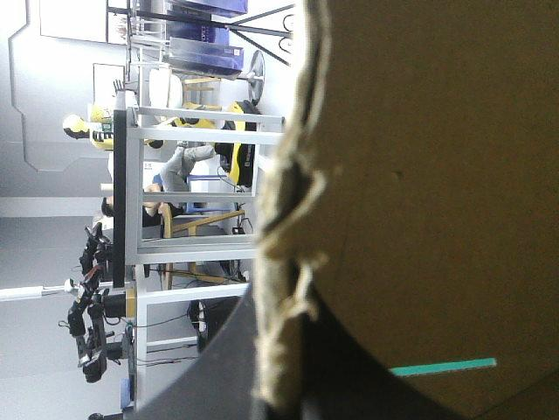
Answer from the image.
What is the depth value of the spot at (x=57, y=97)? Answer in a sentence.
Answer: The distance between the lens and the spot at (x=57, y=97) is 4021 mm.
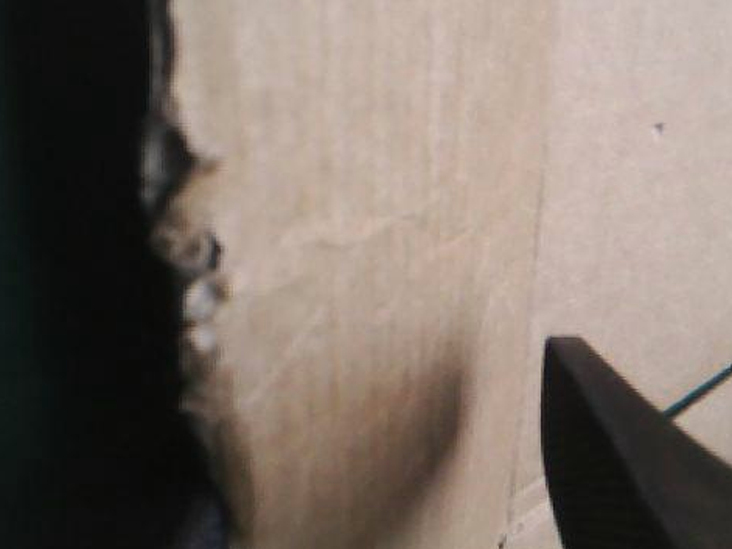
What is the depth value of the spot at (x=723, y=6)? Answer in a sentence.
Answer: The distance between the lens and the spot at (x=723, y=6) is 156 mm.
